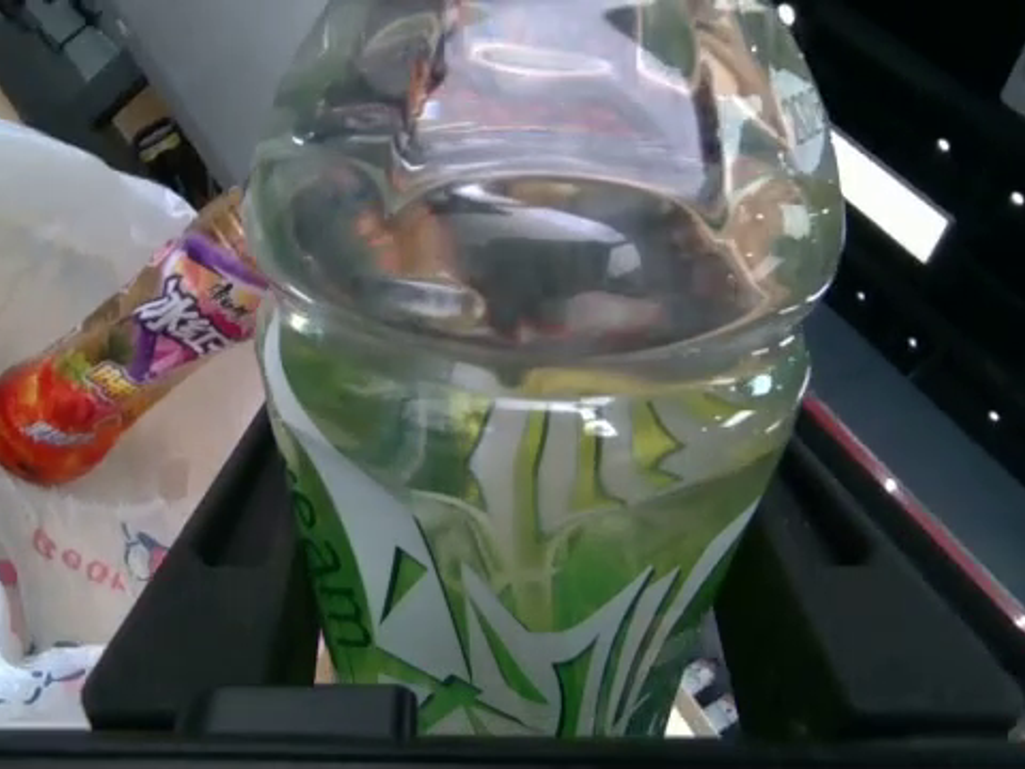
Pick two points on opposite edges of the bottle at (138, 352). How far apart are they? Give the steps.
Real size: about 5.5 cm
Edge pixels: (100, 306), (170, 390)
Apparent size = sqrt((170 - 100)^2 + (390 - 306)^2) = 109 px
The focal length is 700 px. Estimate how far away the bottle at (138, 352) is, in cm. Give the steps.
Distance from the camera = focal length * real size / apparent size = 700 * 5.5 / 109 = 35.3 cm
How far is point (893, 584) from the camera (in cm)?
7.5
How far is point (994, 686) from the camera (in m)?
0.064
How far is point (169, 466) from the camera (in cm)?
45.4
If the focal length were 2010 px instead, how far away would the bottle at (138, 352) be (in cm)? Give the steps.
Distance from the camera = focal length * real size / apparent size = 2010 * 5.5 / 109 = 101.4 cm
